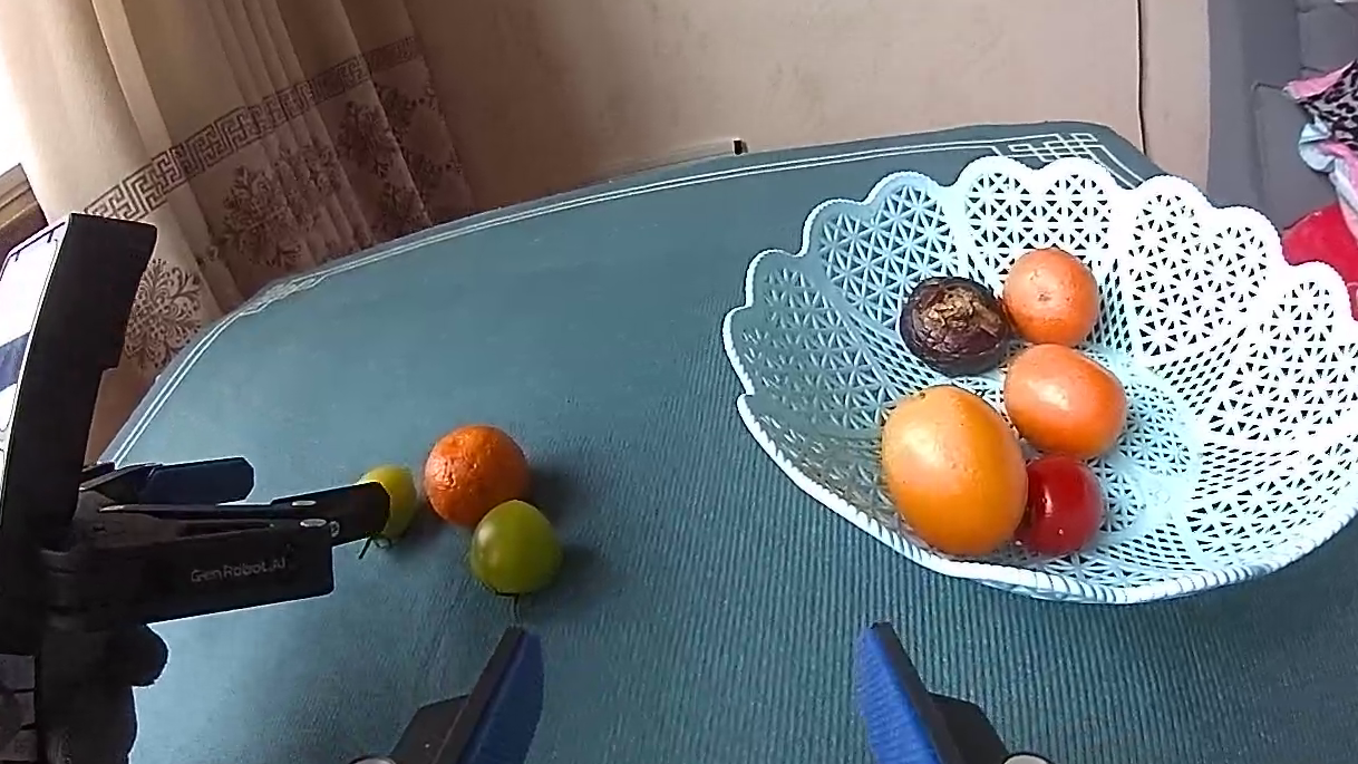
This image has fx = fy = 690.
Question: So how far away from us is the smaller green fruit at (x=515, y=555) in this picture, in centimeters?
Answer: The camera is 20.9 cm from the smaller green fruit at (x=515, y=555).

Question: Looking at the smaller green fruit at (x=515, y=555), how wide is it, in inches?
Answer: Probably around 1.2 in.

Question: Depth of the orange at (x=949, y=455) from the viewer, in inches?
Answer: Depth: 6.2 in.

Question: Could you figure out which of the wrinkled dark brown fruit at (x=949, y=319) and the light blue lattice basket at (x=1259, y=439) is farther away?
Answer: The wrinkled dark brown fruit sits farther back.

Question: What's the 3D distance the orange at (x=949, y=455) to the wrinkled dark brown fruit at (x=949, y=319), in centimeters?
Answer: Roughly 9.6 cm.

